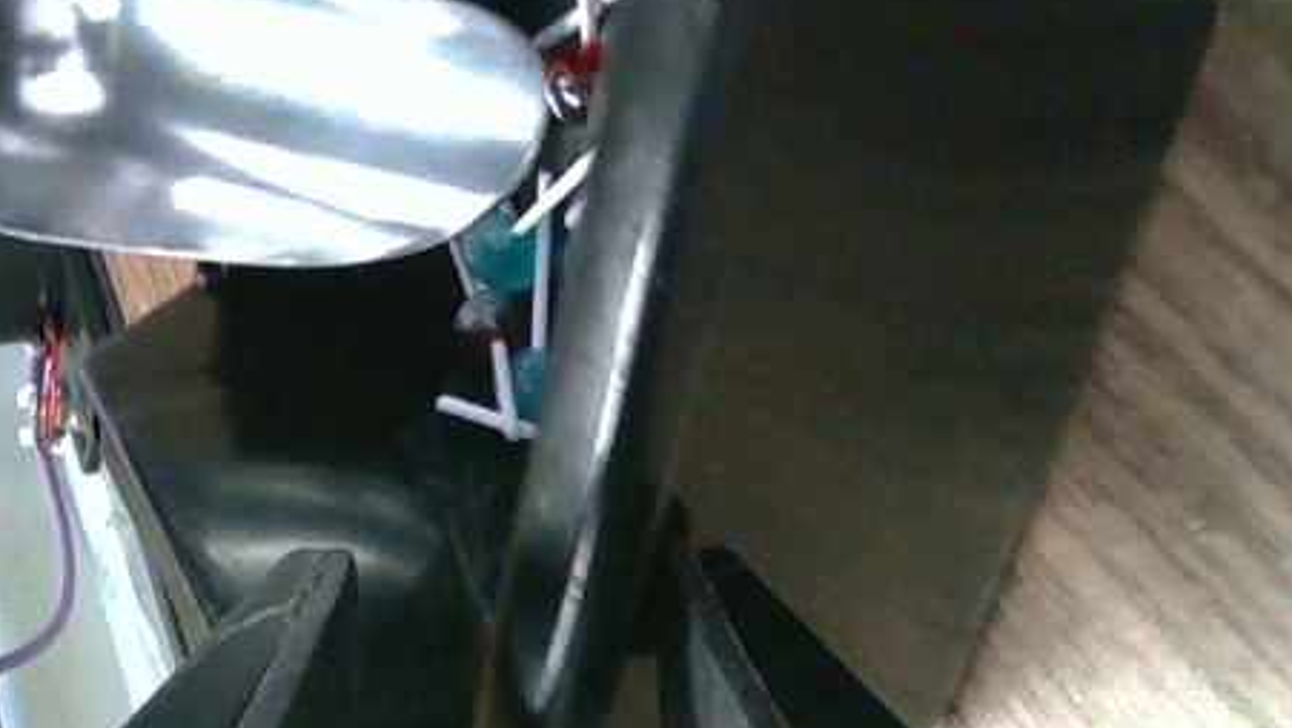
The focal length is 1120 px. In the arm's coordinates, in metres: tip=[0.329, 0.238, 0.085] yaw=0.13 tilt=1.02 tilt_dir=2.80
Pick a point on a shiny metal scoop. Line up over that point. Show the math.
Shiny metal scoop: at (84, 87)
Where the gripper would land: (808, 531)
Gap right in the picture ≈ -0.124 m
Gap up in the picture ≈ 0.050 m
Picture right, in the arm's axes = (cos(yaw), sin(yaw)) = (cos(0.13), sin(0.13)) = (0.992, 0.130)
Picture up, in the arm's axes = (-sin(yaw), cos(yaw)) = (-0.130, 0.992)
Move = gap right · picture right + gap up · picture up = -0.124 · (0.992, 0.130) + 0.050 · (-0.130, 0.992) = (-0.130, 0.033) m
Goal = tip + move = (0.329, 0.238) + (-0.130, 0.033) = (0.199, 0.271) m
Distance to move = √((-0.130)² + 0.033²) = 0.134 m
Lined up before moving (within 0.02 m)? 0.134 ≥ 0.02, so no
